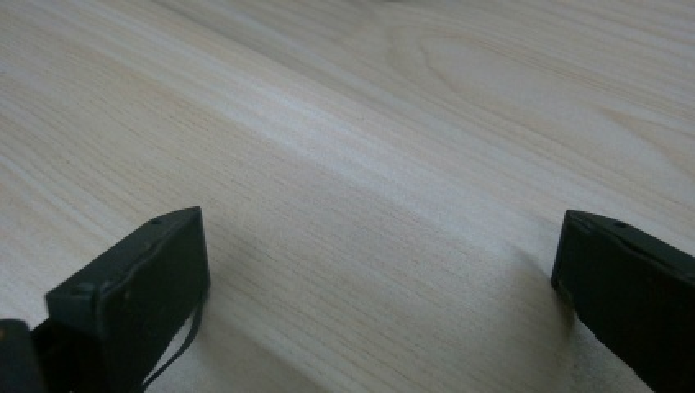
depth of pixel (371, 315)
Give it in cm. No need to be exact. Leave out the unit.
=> 9
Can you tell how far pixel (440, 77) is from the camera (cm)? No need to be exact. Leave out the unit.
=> 13
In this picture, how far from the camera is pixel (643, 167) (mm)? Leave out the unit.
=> 114
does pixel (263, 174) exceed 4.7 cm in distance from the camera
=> yep
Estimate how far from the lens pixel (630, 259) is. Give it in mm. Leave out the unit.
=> 64
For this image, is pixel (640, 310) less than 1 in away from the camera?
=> nope
